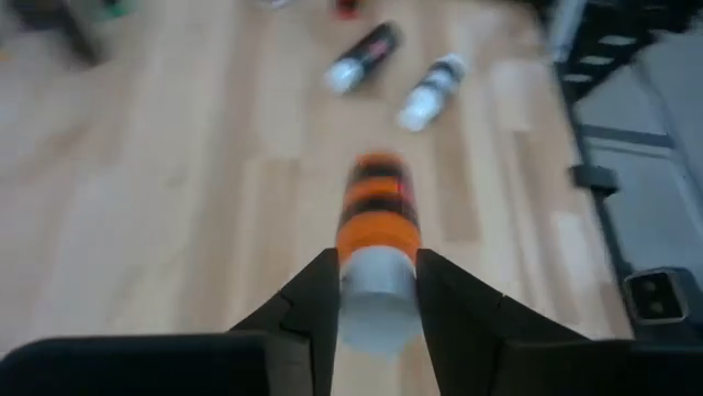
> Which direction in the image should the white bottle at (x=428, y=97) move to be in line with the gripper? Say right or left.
left
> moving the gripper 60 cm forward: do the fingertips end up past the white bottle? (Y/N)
Y
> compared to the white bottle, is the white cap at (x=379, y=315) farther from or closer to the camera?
closer
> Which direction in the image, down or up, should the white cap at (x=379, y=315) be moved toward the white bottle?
up
